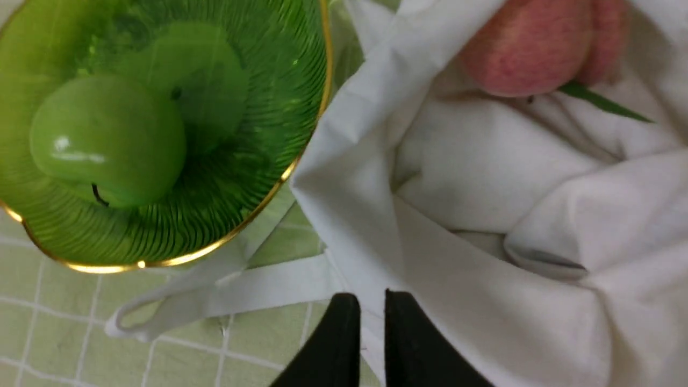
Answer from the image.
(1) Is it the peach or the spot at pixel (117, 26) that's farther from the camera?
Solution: The spot at pixel (117, 26).
